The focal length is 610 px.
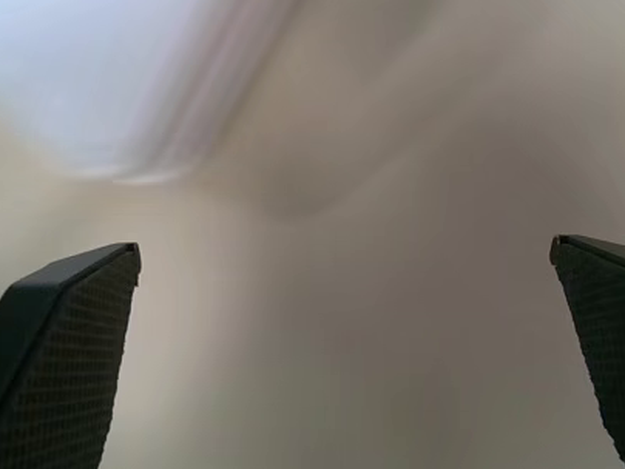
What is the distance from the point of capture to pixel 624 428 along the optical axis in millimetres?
83

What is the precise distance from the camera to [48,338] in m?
0.067

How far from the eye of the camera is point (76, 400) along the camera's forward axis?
0.243 feet

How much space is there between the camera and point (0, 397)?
5.9 cm

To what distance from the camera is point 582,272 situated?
94mm

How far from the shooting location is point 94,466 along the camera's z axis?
80mm

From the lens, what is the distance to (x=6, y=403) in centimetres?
6.0

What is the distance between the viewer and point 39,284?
75 millimetres
